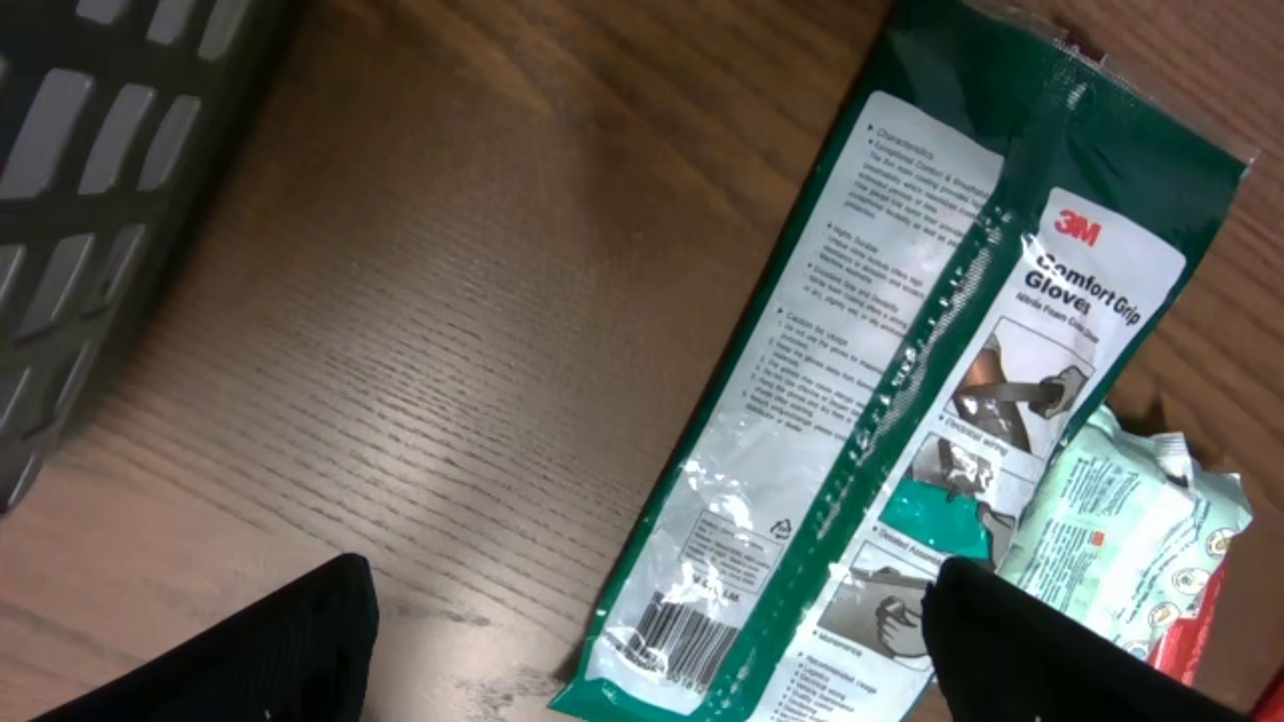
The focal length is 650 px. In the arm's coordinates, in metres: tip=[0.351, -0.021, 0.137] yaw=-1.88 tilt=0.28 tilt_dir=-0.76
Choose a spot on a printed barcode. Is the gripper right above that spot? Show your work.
Printed barcode: at (679, 644)
Spot straight below the gripper: (594, 374)
Error right in the picture ≈ 0.031 m
Error up in the picture ≈ -0.104 m
Picture right, in the arm's axes = (cos(yaw), sin(yaw)) = (cos(-1.88), sin(-1.88)) = (-0.304, -0.953)
Picture up, in the arm's axes = (-sin(yaw), cos(yaw)) = (0.953, -0.304)
Move = error right · picture right + error up · picture up = 0.031 · (-0.304, -0.953) + (-0.104) · (0.953, -0.304) = (-0.109, 0.002) m
New position = tip + move = (0.351, -0.021) + (-0.109, 0.002) = (0.242, -0.019) m
Distance to move = √((-0.109)² + 0.002²) = 0.109 m
Lined up (within 0.02 m)? 0.109 ≥ 0.02, so no
